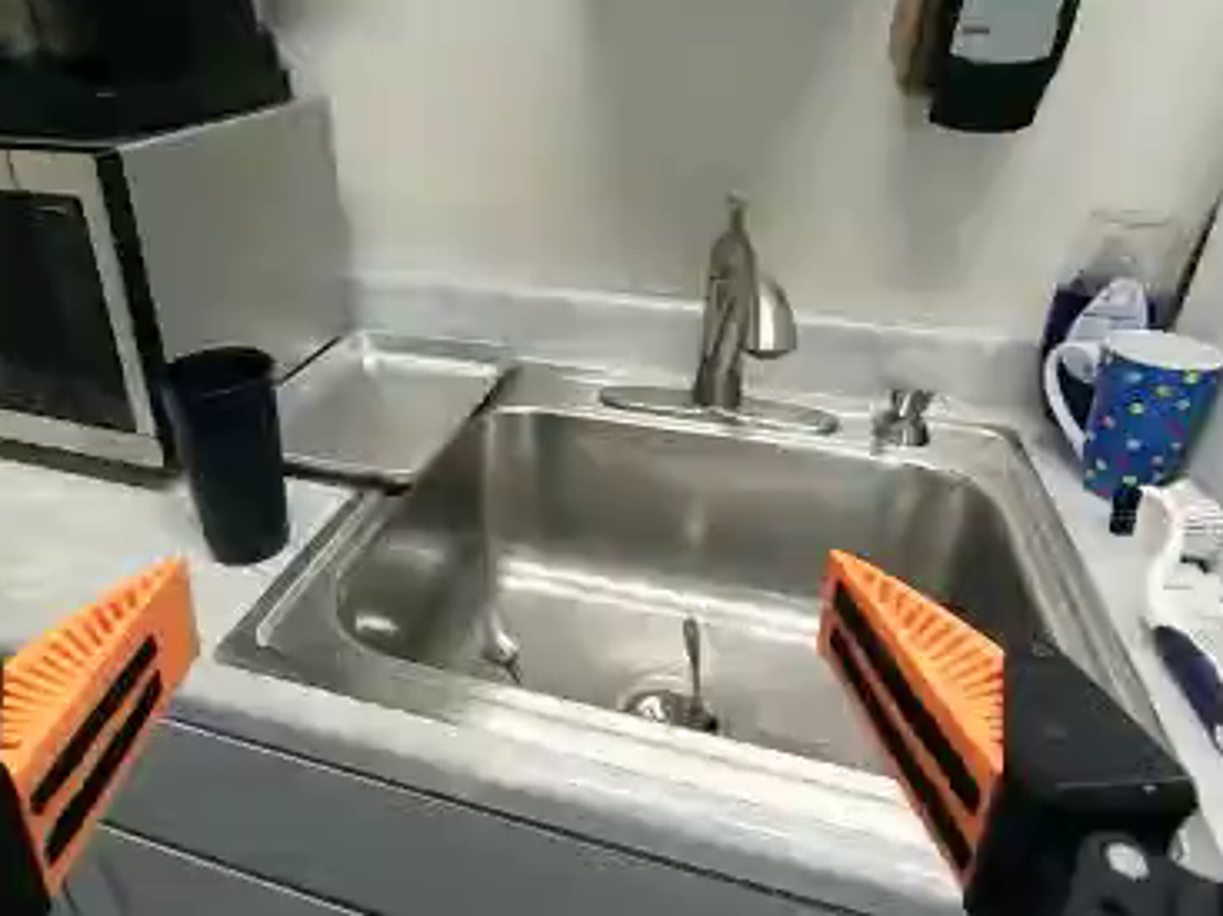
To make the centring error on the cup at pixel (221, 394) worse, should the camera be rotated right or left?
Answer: right
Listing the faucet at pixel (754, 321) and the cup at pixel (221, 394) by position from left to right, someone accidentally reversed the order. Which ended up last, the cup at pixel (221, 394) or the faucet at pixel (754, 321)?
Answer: the cup
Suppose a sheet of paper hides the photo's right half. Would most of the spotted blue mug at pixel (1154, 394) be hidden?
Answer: yes
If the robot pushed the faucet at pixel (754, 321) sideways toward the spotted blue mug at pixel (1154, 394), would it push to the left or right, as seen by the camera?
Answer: right
